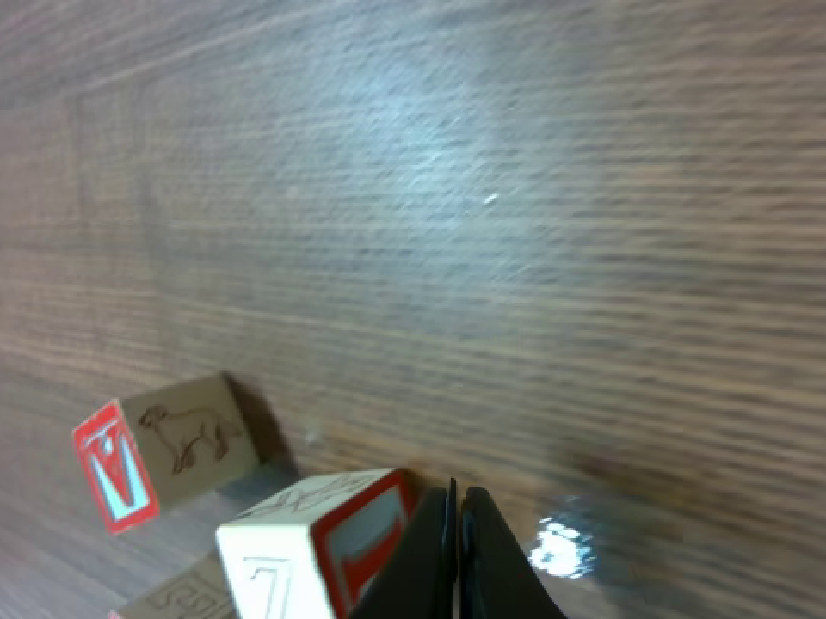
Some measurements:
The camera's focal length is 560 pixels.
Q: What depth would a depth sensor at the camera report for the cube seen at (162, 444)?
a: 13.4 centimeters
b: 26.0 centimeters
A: a: 13.4 centimeters
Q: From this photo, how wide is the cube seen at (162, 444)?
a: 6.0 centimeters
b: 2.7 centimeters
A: b: 2.7 centimeters
